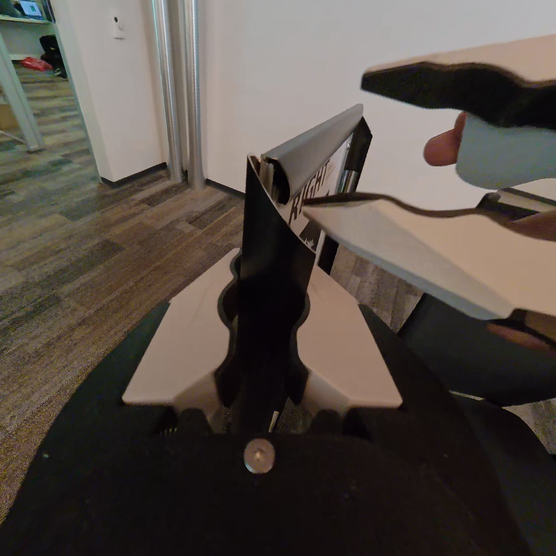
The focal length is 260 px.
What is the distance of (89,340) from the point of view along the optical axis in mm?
1242

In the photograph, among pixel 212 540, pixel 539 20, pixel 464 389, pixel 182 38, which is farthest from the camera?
pixel 182 38

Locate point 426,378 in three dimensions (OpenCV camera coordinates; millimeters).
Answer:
(39, 26, 72)

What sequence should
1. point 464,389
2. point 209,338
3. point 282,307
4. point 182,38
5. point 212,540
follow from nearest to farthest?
point 212,540 < point 209,338 < point 282,307 < point 464,389 < point 182,38

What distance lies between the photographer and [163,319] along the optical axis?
85 mm

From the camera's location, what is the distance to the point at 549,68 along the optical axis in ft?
0.25

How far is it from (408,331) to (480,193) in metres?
1.58

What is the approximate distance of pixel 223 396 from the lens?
7.1cm

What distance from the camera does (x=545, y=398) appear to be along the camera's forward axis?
2.414 feet

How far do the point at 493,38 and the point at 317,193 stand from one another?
1910 millimetres

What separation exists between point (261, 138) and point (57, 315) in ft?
6.04

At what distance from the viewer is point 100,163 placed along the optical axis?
212.4 centimetres

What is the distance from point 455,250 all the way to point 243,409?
133 mm

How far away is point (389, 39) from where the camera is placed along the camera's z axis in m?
1.49

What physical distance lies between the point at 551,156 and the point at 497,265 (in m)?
0.07

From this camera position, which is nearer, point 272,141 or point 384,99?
point 384,99

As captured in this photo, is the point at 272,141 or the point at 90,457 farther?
the point at 272,141

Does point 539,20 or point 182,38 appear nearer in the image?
point 539,20

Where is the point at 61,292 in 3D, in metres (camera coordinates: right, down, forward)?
(-1.212, 0.080, 1.401)

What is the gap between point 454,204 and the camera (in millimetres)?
1838

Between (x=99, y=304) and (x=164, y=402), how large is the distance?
64.86 inches

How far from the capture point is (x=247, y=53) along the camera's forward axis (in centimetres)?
179.7

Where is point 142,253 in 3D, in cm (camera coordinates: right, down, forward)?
(-93.1, -16.2, 173.6)
